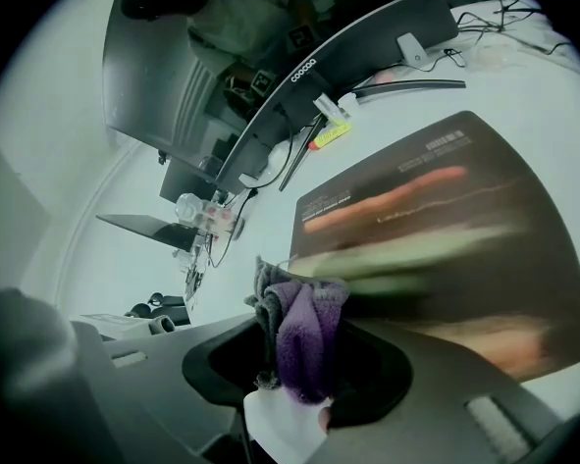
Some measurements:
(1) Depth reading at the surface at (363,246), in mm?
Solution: The distance from the camera to the surface at (363,246) is 112 millimetres.
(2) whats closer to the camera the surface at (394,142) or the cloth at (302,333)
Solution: Of the surface at (394,142) and the cloth at (302,333), the camera is closer to the cloth at (302,333).
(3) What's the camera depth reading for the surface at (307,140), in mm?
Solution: The surface at (307,140) sits 255 millimetres from the camera.
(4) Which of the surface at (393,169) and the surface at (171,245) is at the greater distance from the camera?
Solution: Checking the surface at (393,169) against the surface at (171,245), the farther from the camera turns out to be the surface at (171,245).
